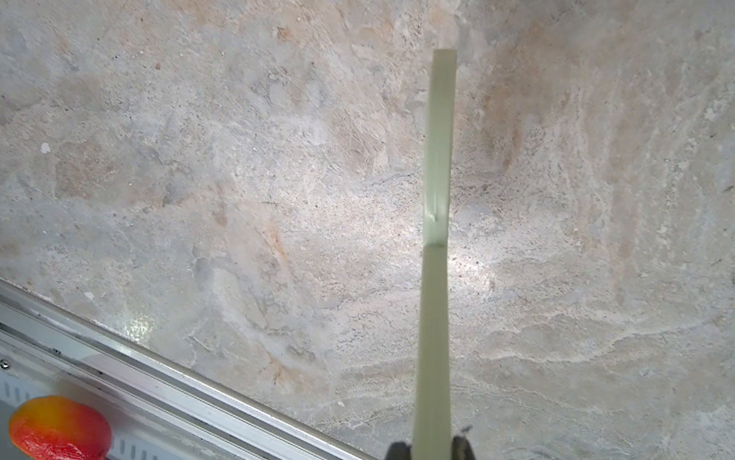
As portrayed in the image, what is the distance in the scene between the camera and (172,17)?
0.268 meters

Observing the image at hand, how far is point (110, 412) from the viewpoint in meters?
0.415

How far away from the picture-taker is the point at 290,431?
1.181ft

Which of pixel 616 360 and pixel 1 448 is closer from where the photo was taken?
pixel 616 360

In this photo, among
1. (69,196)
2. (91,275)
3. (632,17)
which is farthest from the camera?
(91,275)

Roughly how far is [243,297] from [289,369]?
62 millimetres

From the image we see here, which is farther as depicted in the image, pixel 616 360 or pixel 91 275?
pixel 91 275

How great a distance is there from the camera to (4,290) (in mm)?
402

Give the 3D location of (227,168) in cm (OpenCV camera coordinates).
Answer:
(-8.9, -3.7, 29.4)

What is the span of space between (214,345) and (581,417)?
27.2cm

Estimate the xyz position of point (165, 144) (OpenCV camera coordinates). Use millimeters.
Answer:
(-130, -53, 302)

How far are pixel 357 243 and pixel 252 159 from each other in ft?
0.272

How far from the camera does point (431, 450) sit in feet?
0.271

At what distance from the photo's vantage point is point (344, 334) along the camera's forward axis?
31.2 centimetres

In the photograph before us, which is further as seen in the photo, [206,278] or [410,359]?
[206,278]

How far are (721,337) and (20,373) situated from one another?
552 millimetres

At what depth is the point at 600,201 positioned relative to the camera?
0.225m

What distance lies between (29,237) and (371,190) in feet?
0.934

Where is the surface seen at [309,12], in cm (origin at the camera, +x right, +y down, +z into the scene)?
(-3.1, -11.1, 24.1)

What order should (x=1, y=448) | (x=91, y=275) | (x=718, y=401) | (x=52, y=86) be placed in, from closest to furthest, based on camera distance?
(x=718, y=401), (x=52, y=86), (x=91, y=275), (x=1, y=448)

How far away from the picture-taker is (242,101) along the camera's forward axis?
0.273 metres

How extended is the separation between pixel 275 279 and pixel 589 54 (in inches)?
9.23

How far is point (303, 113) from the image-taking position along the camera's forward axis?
0.866 feet
